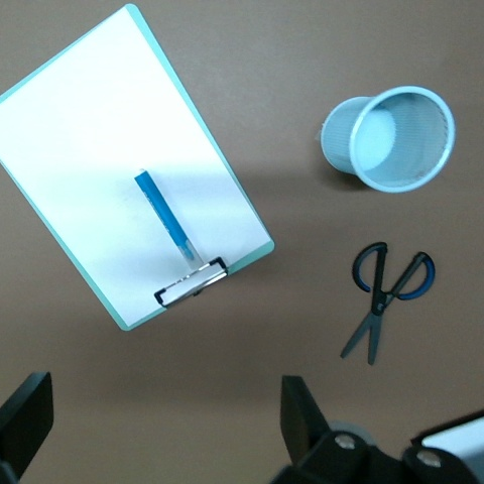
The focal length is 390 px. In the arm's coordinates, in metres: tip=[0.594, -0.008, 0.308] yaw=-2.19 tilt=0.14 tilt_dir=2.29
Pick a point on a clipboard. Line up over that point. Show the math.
Clipboard: at (124, 272)
Going straight down, the gripper lands at: (192, 228)
Gap right in the picture ≈ -0.085 m
Gap up in the picture ≈ -0.055 m
Picture right, in the arm's axes = (cos(yaw), sin(yaw)) = (cos(-2.19), sin(-2.19)) = (-0.580, -0.814)
Picture up, in the arm's axes = (-sin(yaw), cos(yaw)) = (0.814, -0.580)
Move = gap right × picture right + gap up × picture up = -0.085 × (-0.580, -0.814) + (-0.055) × (0.814, -0.580) = (0.005, 0.101) m
Target = tip + move = (0.594, -0.008) + (0.005, 0.101) = (0.599, 0.093) m
Length of the move = √(0.005² + 0.101²) = 0.101 m
Lined up before the move (within 0.02 m)? 0.101 ≥ 0.02, so no
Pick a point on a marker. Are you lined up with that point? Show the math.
Marker: at (164, 219)
Going straight down, the gripper lands at: (192, 228)
Gap right in the picture ≈ -0.031 m
Gap up in the picture ≈ 0.015 m
Picture right, in the arm's axes = (cos(yaw), sin(yaw)) = (cos(-2.19), sin(-2.19)) = (-0.580, -0.814)
Picture up, in the arm's axes = (-sin(yaw), cos(yaw)) = (0.814, -0.580)
Move = gap right × picture right + gap up × picture up = -0.031 × (-0.580, -0.814) + 0.015 × (0.814, -0.580) = (0.030, 0.017) m
Target = tip + move = (0.594, -0.008) + (0.030, 0.017) = (0.624, 0.009) m
Length of the move = √(0.030² + 0.017²) = 0.034 m
Lined up (within 0.02 m)? 0.034 ≥ 0.02, so no
